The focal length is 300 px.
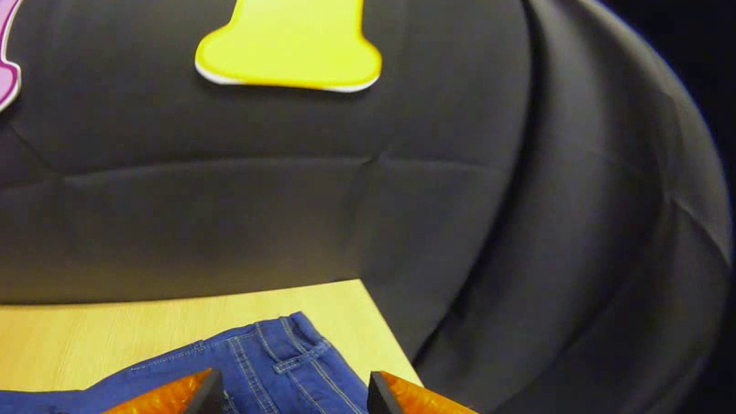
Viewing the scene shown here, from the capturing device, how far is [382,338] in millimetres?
330

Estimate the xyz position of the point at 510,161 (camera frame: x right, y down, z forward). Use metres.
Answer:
(0.219, -0.084, 0.407)

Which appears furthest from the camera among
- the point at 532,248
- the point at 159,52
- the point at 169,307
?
the point at 532,248

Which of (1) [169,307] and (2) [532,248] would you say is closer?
(1) [169,307]

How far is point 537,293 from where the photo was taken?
41.1 cm

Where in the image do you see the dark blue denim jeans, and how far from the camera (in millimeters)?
[292,393], 186 millimeters

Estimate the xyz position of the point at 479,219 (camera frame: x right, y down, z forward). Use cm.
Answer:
(17.6, 1.5, 43.6)

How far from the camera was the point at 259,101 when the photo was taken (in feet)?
0.690

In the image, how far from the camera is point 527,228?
41.9 centimetres

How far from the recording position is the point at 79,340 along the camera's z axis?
18.6cm

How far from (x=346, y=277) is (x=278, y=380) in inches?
8.36

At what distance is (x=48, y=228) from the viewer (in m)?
0.143

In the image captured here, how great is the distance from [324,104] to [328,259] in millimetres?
211

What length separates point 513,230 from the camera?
435 mm

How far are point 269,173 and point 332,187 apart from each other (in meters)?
0.068

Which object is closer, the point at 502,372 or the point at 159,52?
the point at 159,52

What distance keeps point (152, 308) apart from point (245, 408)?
21.3cm

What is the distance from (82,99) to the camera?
12.5cm
